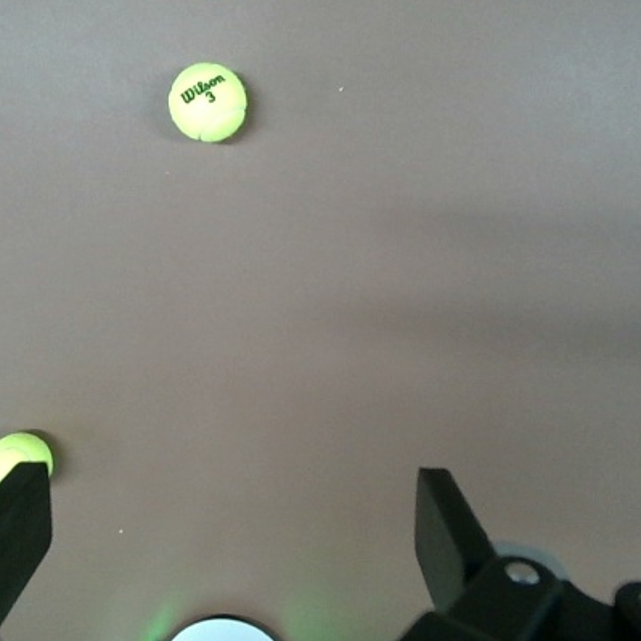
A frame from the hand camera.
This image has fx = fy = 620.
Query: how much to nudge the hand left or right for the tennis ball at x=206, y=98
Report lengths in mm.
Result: Left 48 millimeters
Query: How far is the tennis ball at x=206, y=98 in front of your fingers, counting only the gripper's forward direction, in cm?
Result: 38.9 centimeters
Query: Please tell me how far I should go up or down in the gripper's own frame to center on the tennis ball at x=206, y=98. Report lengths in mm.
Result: Up 174 millimeters
